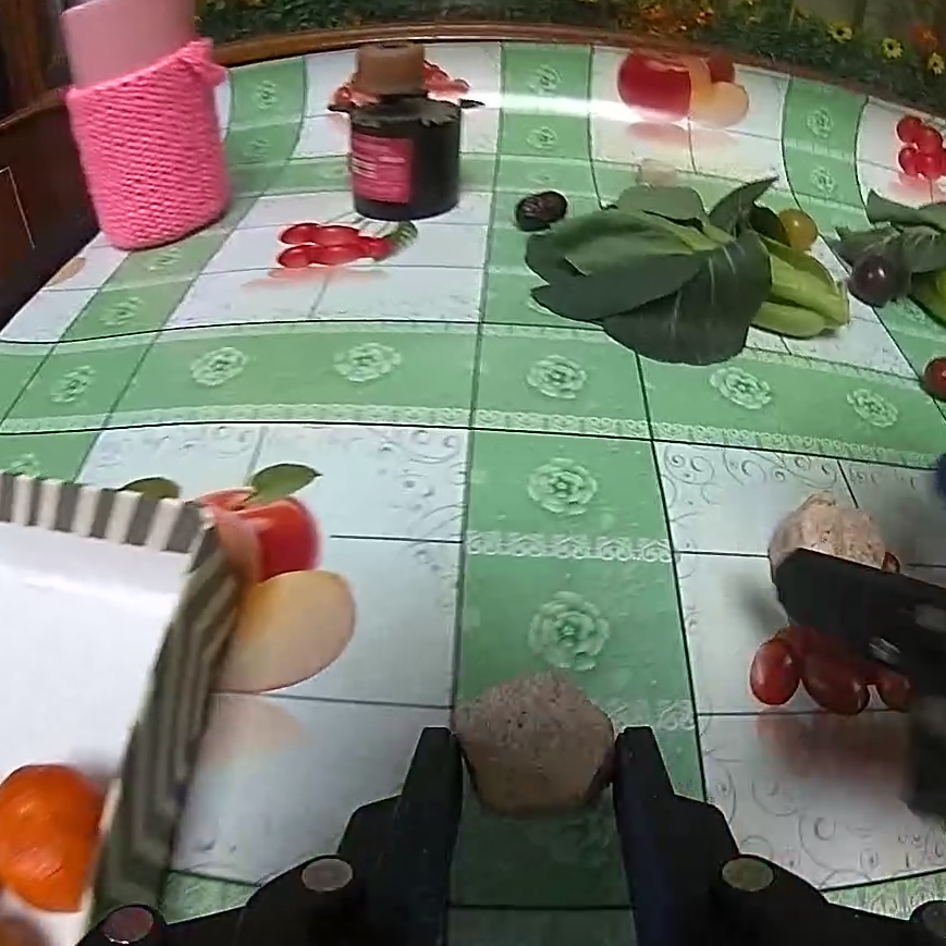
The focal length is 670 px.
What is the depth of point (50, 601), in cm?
15.2
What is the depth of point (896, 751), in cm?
15.4
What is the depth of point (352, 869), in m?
0.08
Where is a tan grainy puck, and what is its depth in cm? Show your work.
Pixel: (533, 741)
Endpoints: (470, 770), (610, 722)
Size in pixels = sqrt((610 - 470)^2 + (770 - 722)^2) = 148 px
Real size ≈ 2.6 cm
Distance = focal length * real size / size in pixels = 670 * 2.6 / 148 = 11.8 cm
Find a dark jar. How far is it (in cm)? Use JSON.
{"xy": [406, 132], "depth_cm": 26.2}
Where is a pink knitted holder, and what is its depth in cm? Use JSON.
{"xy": [146, 137], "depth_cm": 23.0}
